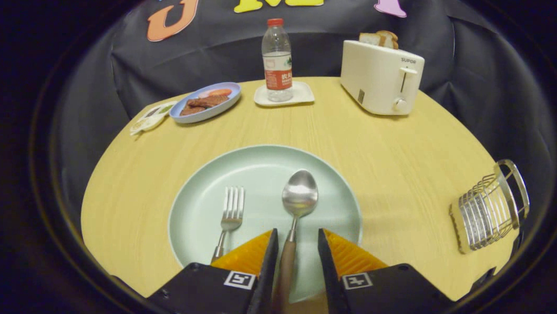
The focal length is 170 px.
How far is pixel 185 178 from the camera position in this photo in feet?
0.785

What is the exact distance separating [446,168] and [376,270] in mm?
268

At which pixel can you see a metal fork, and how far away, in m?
[230, 213], 0.181 m

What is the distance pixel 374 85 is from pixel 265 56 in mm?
230

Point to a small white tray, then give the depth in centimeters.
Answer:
(303,94), 39.5 centimeters

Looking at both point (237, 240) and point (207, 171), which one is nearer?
point (237, 240)

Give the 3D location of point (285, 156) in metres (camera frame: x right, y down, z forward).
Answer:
(0.009, -0.001, 0.215)

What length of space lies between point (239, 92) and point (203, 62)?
1.288ft

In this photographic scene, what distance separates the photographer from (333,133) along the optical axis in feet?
0.916

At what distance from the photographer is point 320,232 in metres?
0.136

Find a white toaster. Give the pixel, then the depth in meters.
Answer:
(381,79), 0.235 meters

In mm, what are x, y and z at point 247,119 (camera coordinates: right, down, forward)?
(-66, -90, 345)

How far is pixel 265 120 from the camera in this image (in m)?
0.333

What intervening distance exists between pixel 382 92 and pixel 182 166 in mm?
397

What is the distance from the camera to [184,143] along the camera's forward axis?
12.30 inches

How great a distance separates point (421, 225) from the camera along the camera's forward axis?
0.129 metres

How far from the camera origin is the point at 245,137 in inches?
11.80

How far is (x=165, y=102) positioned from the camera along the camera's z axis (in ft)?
1.755

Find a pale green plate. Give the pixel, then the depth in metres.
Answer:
[329,186], 0.182 metres

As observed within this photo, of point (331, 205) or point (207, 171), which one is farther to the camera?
point (207, 171)

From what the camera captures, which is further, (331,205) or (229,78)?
(229,78)

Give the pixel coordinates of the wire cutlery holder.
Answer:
(490, 208)

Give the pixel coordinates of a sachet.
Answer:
(150, 118)
